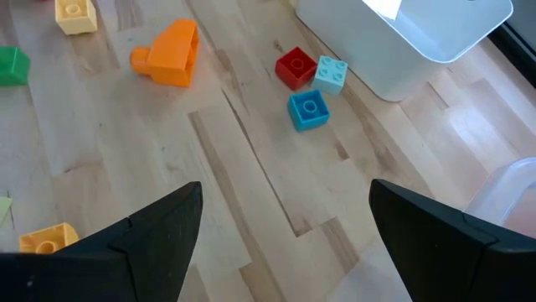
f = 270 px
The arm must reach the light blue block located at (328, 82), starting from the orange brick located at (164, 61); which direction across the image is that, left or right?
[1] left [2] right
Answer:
[2] right
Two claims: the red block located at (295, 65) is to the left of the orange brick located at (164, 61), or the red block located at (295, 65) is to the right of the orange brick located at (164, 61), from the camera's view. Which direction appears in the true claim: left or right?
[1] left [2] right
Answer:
[2] right
